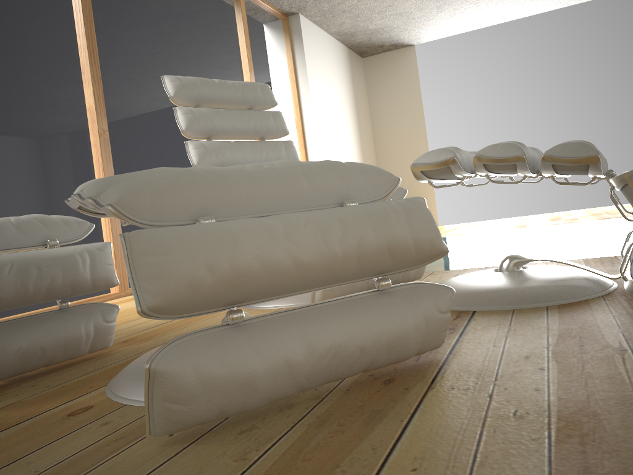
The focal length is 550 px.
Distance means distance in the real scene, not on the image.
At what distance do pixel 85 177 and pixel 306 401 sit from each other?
2.51 m

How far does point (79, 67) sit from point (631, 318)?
2.94m

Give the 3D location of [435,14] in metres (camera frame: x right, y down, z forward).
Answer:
(1.36, -2.36, 6.28)

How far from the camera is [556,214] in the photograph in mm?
6250

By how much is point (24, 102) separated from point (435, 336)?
2504mm

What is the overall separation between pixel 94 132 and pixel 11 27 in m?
0.65

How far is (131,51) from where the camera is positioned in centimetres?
345

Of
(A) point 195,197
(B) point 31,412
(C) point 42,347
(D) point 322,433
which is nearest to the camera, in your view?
(D) point 322,433

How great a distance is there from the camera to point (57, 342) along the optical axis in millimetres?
1312

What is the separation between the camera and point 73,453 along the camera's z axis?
0.77 meters

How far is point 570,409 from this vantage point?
0.70m

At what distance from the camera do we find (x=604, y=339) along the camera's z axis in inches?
38.9

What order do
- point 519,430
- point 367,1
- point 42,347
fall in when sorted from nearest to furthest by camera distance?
point 519,430 < point 42,347 < point 367,1

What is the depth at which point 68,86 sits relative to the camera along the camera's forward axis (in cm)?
295

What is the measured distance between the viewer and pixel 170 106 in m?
3.76

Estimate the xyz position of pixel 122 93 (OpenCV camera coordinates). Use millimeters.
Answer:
(-1181, -777, 3329)

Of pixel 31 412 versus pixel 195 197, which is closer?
pixel 195 197

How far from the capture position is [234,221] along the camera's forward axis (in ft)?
2.69

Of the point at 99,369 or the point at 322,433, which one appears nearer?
the point at 322,433

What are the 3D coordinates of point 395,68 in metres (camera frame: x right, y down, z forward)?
(1.08, -2.07, 7.46)

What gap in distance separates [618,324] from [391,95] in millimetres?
6714

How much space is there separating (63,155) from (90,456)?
7.99ft

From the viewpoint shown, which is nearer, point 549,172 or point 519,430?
point 519,430
